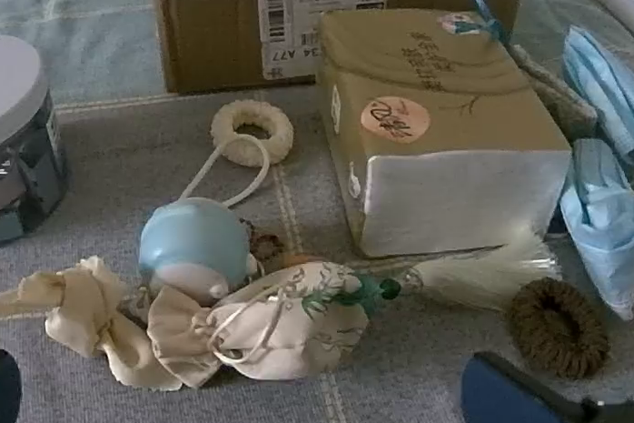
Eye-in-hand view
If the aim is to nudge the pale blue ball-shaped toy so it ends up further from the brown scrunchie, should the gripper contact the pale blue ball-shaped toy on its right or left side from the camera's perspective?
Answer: Right.
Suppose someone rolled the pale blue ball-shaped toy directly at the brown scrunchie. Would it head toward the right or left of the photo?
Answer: Right.
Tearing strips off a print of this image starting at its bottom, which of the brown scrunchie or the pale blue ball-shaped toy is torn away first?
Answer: The brown scrunchie.
